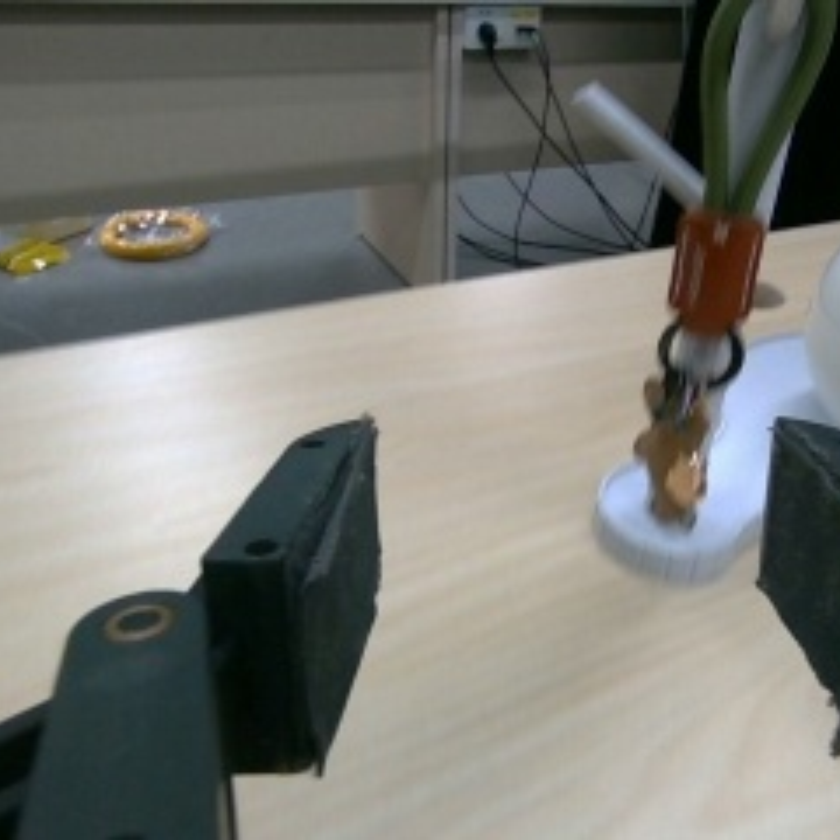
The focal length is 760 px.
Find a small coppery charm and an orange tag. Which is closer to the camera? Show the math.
Small coppery charm: at (670, 442), depth ≈ 26.7 cm
Orange tag: at (719, 246), depth ≈ 22.6 cm
Compare the depths: 22.6 < 26.7
Closer: orange tag
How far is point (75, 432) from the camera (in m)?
0.33
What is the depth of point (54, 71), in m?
1.15
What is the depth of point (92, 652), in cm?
6.3
